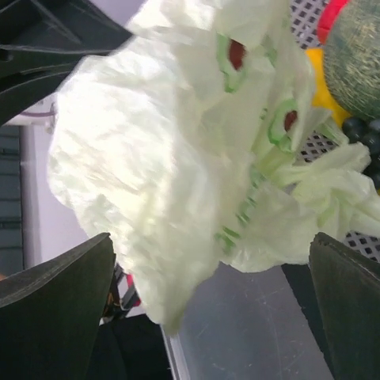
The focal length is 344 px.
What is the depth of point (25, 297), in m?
0.078
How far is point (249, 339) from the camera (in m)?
0.563
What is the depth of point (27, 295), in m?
0.080
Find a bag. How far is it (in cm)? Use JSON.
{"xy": [149, 158], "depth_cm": 15.2}
